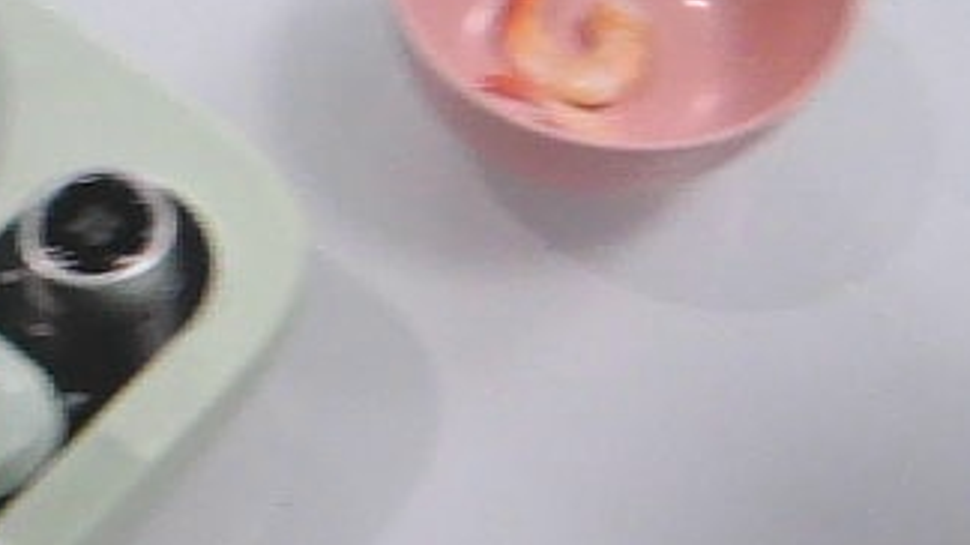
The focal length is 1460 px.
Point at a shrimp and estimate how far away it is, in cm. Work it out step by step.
Position in the image: (594, 70)
Edges: (505, 19), (648, 63)
Size in pixels = sqrt((648 - 505)^2 + (63 - 19)^2) = 150 px
Actual size: about 4.6 cm
Distance from the camera = focal length * actual size / size in pixels = 1460 * 4.6 / 150 = 44.8 cm
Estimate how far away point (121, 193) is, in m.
0.332
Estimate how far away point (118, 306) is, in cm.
32.9
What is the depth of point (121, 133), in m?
0.364
